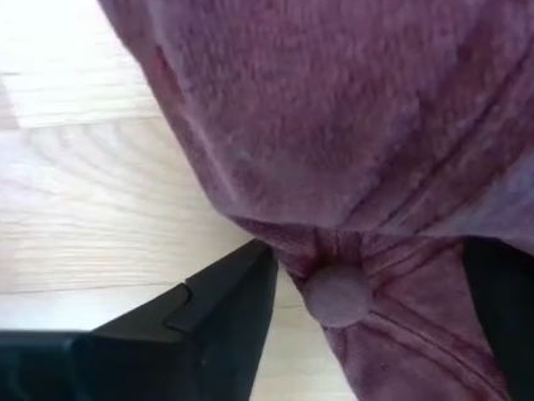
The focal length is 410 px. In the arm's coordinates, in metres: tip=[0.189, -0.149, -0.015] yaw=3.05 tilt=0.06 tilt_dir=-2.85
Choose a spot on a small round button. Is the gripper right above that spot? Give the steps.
Small round button: at (338, 295)
Spot straight below the gripper: (359, 248)
Offset right in the image ≈ -0.007 m
Offset up in the image ≈ -0.004 m
Image right, in the arm's axes = (cos(yaw), sin(yaw)) = (cos(3.05), sin(3.05)) = (-0.996, 0.091)
Image up, in the arm's axes = (-sin(yaw), cos(yaw)) = (-0.091, -0.996)
Move = offset right × image right + offset up × image up = -0.007 × (-0.996, 0.091) + (-0.004) × (-0.091, -0.996) = (0.007, 0.003) m
Target = tip + move = (0.189, -0.149) + (0.007, 0.003) = (0.196, -0.146) m
Distance to move = √(0.007² + 0.003²) = 0.008 m
Lined up (within 0.02 m)? 0.008 < 0.02, so yes
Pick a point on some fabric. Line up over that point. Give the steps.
Fabric: at (423, 95)
Spot straight below the gripper: (359, 248)
Offset right in the image ≈ 0.004 m
Offset up in the image ≈ 0.045 m
Image right, in the arm's axes = (cos(yaw), sin(yaw)) = (cos(3.05), sin(3.05)) = (-0.996, 0.091)
Image up, in the arm's axes = (-sin(yaw), cos(yaw)) = (-0.091, -0.996)
Move = offset right × image right + offset up × image up = 0.004 × (-0.996, 0.091) + 0.045 × (-0.091, -0.996) = (-0.008, -0.044) m
Target = tip + move = (0.189, -0.149) + (-0.008, -0.044) = (0.181, -0.193) m
Distance to move = √((-0.008)² + (-0.044)²) = 0.045 m
Already lined up (within 0.02 m)? 0.045 ≥ 0.02, so no
